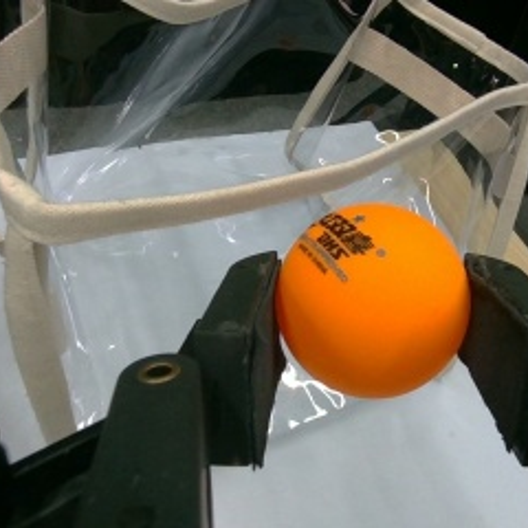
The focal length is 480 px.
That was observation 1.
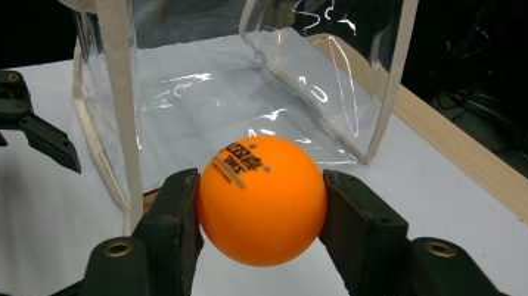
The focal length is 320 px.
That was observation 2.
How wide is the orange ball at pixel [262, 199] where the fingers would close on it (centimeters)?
3.2 cm.
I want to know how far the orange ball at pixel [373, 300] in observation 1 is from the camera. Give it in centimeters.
6.9 cm.
